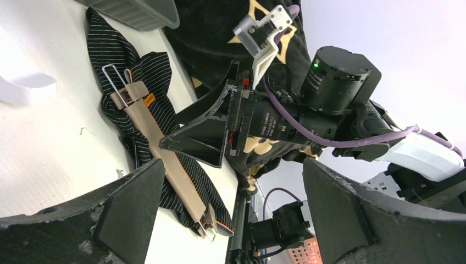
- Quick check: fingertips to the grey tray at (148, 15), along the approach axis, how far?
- About 26.9 centimetres, forward only.
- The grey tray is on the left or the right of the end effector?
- Left, judging by the image.
